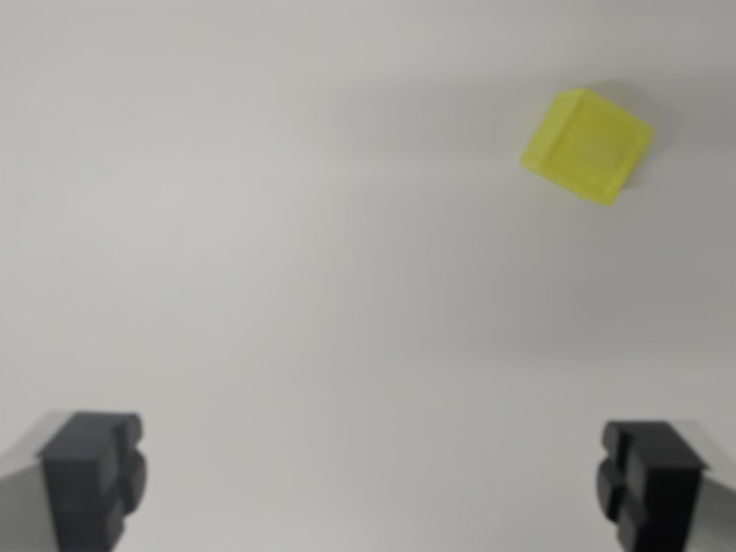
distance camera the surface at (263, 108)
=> The range from the camera to the surface at (263, 108) is 40.9 centimetres.
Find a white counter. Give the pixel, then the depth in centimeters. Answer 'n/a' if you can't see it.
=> (289, 253), 43.4 centimetres
